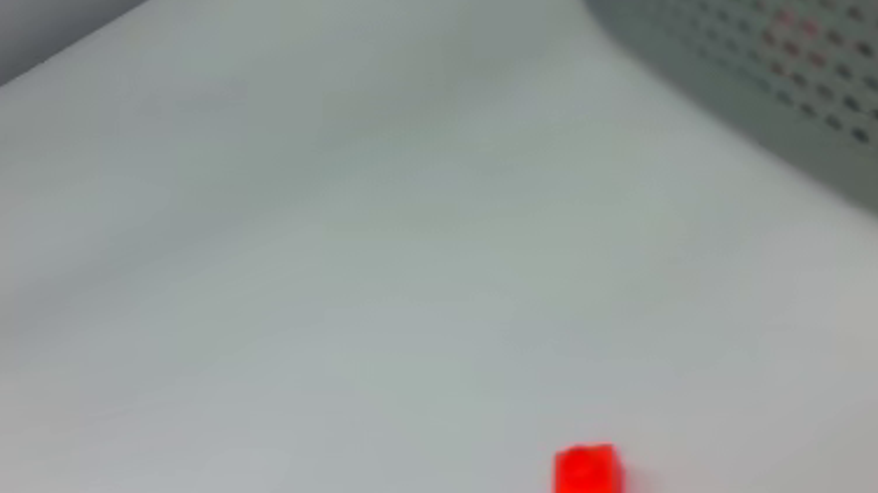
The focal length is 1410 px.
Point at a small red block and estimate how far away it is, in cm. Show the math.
Position in the image: (589, 473)
Opposite edges: (553, 485), (621, 479)
Span in the image = sqrt((621 - 553)^2 + (485 - 479)^2) = 68 px
Actual span: about 1.7 cm
Depth = focal length * actual span / span in the image = 1410 * 1.7 / 68 = 35.2 cm
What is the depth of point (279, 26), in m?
0.669
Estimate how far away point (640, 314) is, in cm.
41.0
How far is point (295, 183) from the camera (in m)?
0.551
